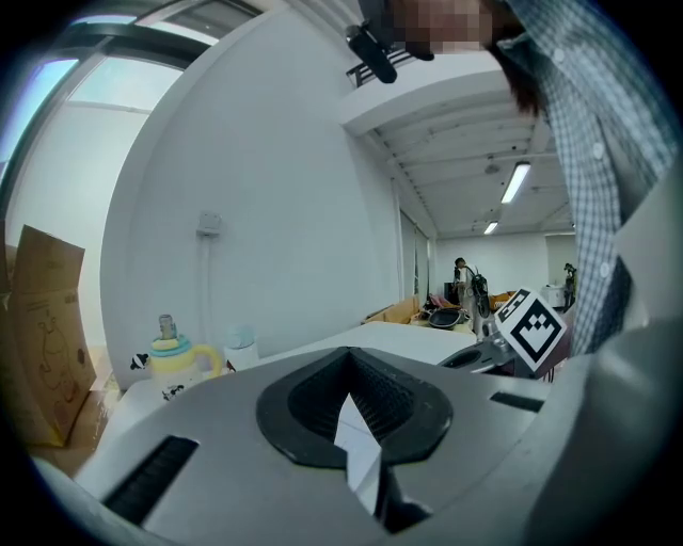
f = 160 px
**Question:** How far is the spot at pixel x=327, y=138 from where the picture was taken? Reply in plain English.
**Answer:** The estimated depth of the spot at pixel x=327, y=138 from the camera is 1.009 meters.

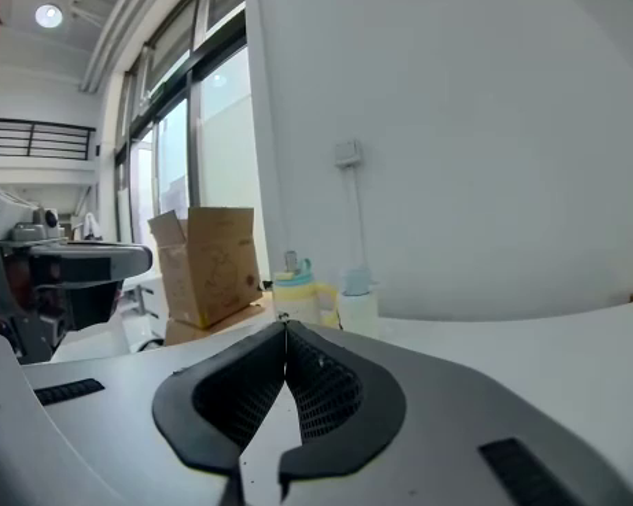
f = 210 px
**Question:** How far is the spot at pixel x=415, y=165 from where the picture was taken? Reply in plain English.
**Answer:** The estimated depth of the spot at pixel x=415, y=165 from the camera is 0.566 meters.

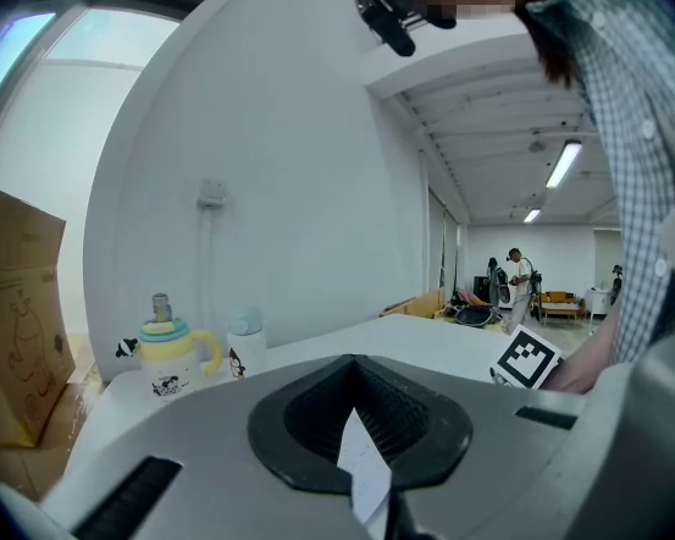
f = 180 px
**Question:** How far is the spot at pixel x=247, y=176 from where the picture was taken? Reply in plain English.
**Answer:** The estimated depth of the spot at pixel x=247, y=176 from the camera is 0.590 meters.

